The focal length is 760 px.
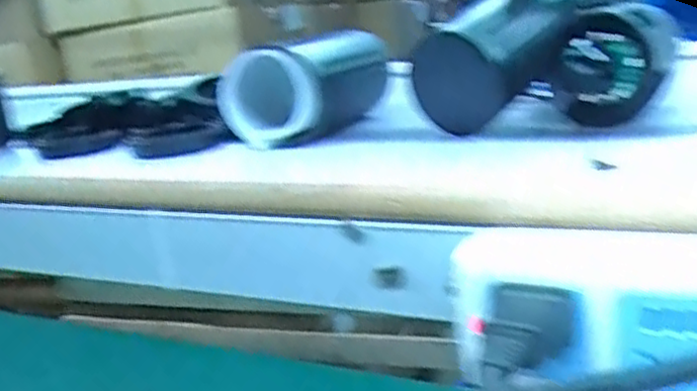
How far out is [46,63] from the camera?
1.907 meters

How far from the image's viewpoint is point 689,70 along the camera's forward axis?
1.250 ft

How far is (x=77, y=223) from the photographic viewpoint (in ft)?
2.563

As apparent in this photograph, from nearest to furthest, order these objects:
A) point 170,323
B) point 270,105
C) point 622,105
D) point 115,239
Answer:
point 622,105 → point 270,105 → point 115,239 → point 170,323

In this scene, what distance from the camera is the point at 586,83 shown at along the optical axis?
0.368m

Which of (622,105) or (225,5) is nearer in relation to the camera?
(622,105)

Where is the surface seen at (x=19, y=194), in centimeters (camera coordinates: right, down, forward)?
(-18.9, -0.1, 43.7)

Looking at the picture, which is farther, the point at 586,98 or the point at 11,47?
the point at 11,47

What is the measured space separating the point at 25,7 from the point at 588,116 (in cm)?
164.4

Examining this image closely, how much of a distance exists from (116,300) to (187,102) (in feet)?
3.632

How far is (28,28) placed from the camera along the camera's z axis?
175.0cm

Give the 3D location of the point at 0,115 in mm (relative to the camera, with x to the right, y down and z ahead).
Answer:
(-255, -58, 557)

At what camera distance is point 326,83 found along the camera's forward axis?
0.402 metres

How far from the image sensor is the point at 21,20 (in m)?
1.707

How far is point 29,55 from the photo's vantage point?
1791mm

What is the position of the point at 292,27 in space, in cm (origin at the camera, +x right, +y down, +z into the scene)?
(-14.7, -44.4, 200.9)

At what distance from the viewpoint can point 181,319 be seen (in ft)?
5.223

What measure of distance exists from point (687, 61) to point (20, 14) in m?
1.649

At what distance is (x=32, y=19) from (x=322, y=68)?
1626 millimetres

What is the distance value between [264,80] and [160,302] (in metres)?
1.139

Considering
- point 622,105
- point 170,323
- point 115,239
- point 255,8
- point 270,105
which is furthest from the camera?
point 255,8

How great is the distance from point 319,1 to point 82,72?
70.5 cm

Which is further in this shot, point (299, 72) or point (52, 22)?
point (52, 22)
